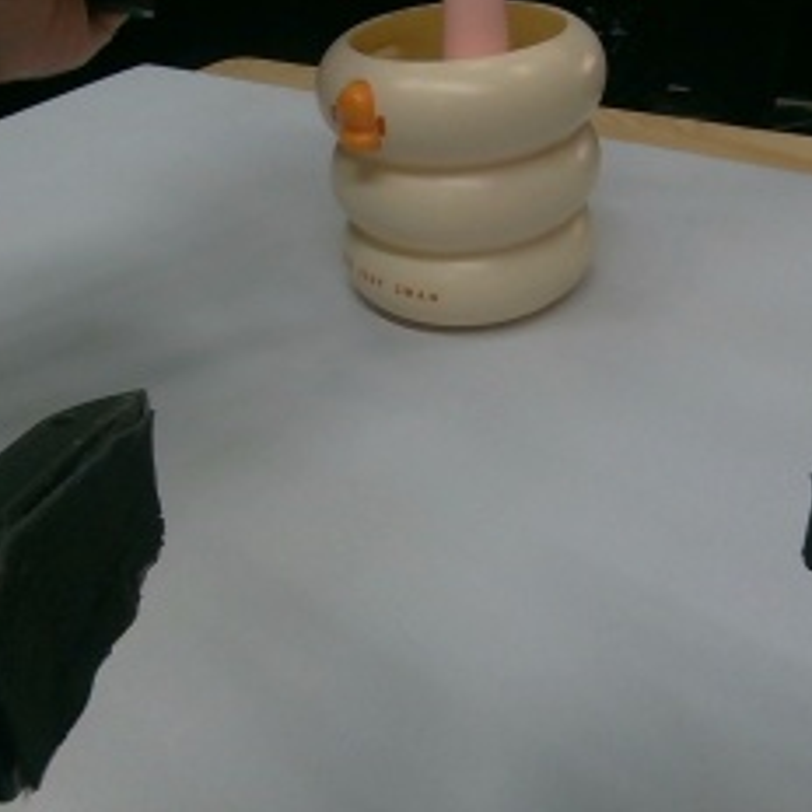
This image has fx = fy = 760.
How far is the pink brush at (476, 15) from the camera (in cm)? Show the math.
Real size ≈ 2.0 cm
Edge pixels: (446, 15), (505, 15)
Size in pixels = 505 - 446 = 59 px
Depth = focal length · real size / size in pixels = 760 · 2.0 / 59 = 25.8 cm
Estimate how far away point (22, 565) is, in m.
0.063
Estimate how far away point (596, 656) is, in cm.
18.4
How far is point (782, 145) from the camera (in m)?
0.444
